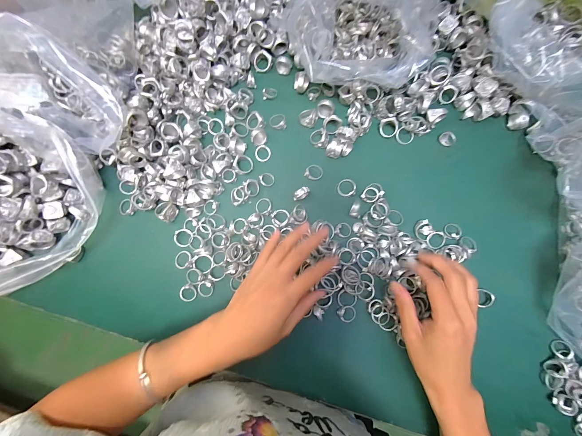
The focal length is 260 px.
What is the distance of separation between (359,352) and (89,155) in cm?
44.5

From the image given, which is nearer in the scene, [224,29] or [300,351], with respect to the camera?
[300,351]

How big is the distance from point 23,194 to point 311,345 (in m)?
0.41

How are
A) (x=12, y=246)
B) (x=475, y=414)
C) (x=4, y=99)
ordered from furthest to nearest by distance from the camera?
(x=12, y=246) > (x=4, y=99) > (x=475, y=414)

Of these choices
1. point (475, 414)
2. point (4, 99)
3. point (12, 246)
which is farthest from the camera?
point (12, 246)

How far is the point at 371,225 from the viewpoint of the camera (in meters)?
0.35

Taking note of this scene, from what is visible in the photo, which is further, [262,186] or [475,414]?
[262,186]

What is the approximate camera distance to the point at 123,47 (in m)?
0.37

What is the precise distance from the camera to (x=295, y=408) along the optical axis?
0.900ft

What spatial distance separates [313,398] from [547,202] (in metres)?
0.40

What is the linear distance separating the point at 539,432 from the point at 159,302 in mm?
482

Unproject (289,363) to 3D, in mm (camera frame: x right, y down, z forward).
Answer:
(-1, 183, 324)

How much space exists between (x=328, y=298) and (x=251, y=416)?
159mm

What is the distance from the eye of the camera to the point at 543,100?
368mm

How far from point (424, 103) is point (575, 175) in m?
0.22

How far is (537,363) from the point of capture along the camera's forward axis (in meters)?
0.32

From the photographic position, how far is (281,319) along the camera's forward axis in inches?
9.72

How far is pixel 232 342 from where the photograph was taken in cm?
24.3

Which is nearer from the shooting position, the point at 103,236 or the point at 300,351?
the point at 300,351

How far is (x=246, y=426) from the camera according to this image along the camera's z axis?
7.76 inches

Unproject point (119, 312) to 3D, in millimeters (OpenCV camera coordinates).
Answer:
(-228, 126, 344)

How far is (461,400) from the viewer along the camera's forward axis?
0.800 feet

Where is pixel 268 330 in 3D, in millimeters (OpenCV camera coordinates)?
(-21, 106, 242)
